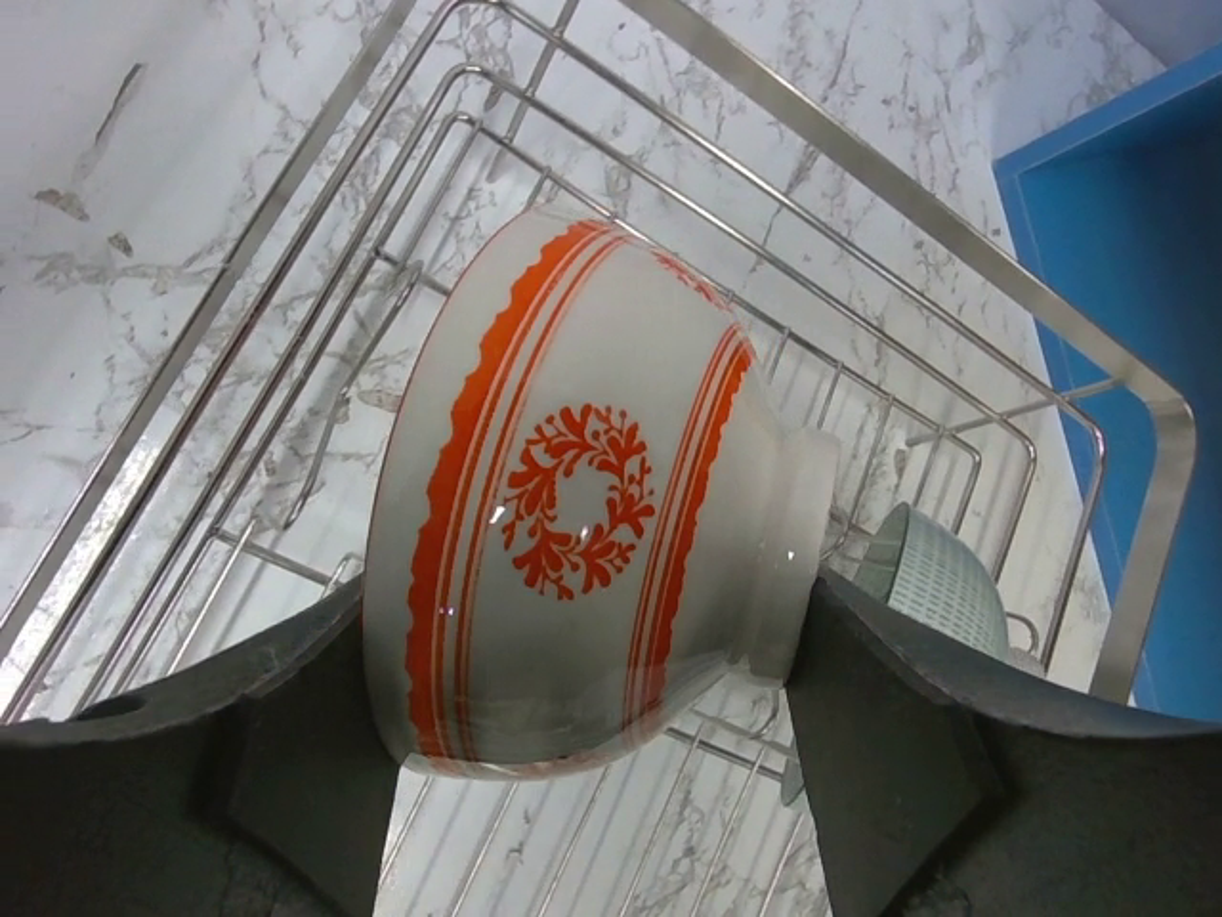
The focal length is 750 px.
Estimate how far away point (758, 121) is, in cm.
35.1
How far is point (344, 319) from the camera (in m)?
0.280
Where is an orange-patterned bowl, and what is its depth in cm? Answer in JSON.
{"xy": [600, 511], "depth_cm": 10.4}
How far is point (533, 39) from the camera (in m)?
0.314
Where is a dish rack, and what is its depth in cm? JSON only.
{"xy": [222, 511], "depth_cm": 25.9}
